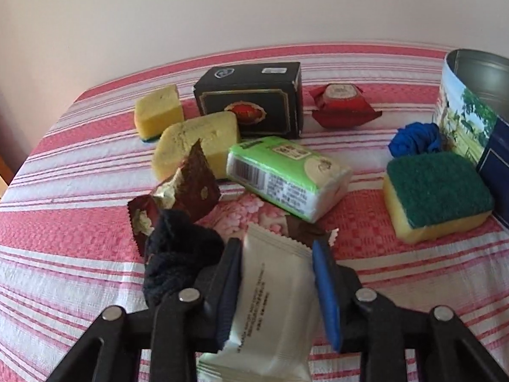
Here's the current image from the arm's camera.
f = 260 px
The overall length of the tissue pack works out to 7.5 cm.
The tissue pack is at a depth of 14.3 cm.
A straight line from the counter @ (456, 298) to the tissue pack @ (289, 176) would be 12.2 cm long.
